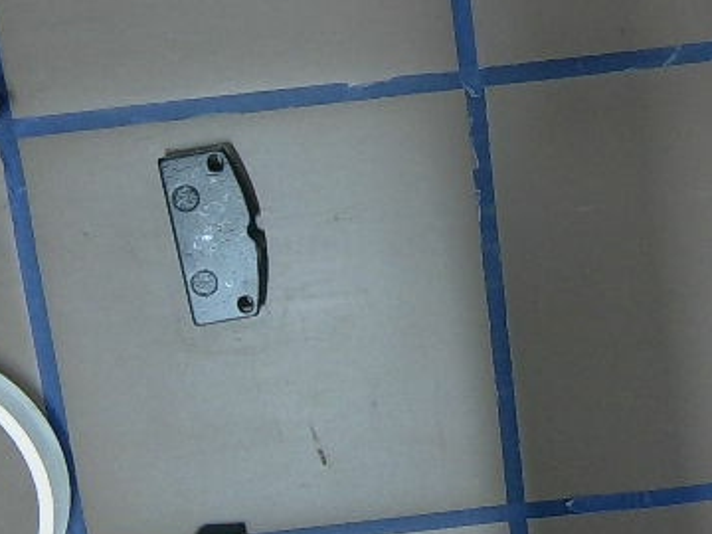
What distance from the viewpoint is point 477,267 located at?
0.479 m

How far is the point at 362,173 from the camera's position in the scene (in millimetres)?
473

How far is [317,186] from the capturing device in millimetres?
476

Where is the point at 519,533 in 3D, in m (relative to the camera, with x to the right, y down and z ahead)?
(0.091, 0.147, 0.510)

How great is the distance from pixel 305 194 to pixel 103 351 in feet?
0.449

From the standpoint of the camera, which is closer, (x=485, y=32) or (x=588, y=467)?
(x=485, y=32)

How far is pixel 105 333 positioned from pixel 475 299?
0.643 feet

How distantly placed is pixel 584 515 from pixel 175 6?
34.7cm

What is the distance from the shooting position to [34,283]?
50.0cm

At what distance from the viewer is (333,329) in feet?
1.617

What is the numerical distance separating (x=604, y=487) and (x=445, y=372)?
0.359 feet

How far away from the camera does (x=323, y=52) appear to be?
46.1cm

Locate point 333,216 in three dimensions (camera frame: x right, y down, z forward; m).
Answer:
(-0.012, -0.026, 0.479)

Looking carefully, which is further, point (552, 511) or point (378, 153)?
point (552, 511)

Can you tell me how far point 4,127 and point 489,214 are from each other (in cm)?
25.1

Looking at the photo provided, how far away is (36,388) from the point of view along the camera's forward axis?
20.21 inches

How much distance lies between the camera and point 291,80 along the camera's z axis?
0.465 m

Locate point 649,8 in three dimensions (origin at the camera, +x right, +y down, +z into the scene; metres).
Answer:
(0.148, -0.130, 0.442)

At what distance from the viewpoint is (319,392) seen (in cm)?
50.1

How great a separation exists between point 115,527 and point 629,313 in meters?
0.303
